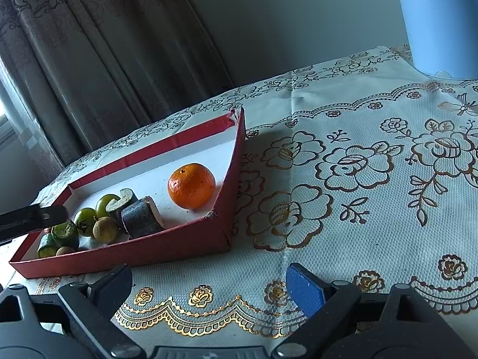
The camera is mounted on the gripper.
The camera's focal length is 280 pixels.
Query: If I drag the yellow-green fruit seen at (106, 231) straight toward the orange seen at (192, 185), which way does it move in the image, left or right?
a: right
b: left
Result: a: right
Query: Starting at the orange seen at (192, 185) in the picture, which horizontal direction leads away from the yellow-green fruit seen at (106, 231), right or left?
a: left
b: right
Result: b: right
